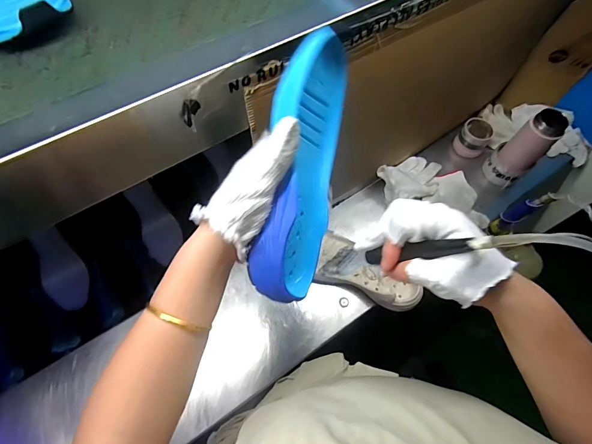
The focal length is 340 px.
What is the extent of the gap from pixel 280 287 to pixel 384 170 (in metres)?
0.48

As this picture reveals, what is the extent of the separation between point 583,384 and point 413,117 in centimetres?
61.6

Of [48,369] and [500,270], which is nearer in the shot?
[500,270]

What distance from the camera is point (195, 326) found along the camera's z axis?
296 millimetres

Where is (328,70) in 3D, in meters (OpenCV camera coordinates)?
(0.031, -0.145, 0.327)

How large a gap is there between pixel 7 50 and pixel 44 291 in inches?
18.62

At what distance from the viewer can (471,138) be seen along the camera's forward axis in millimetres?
776

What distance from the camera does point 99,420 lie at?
0.26m

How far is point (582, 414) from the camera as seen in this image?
259 mm

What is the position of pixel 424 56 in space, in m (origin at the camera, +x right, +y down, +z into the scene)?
(0.251, -0.323, 0.667)

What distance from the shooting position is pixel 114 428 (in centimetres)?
25.6

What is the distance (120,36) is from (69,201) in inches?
14.61

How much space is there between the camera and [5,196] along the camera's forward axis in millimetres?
489

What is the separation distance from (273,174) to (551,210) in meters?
0.96

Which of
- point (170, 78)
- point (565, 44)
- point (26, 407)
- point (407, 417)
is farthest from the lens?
point (565, 44)

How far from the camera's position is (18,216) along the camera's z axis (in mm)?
513

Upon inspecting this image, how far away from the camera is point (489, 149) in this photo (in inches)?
31.70

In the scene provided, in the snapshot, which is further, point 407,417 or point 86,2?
point 86,2

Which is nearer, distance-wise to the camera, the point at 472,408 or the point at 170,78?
the point at 472,408

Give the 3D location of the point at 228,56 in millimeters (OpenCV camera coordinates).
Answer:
(-64, -157, 326)

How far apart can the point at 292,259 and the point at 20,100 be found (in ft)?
0.92

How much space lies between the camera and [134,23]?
0.35m

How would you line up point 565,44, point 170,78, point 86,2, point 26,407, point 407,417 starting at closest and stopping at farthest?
point 407,417, point 170,78, point 86,2, point 26,407, point 565,44
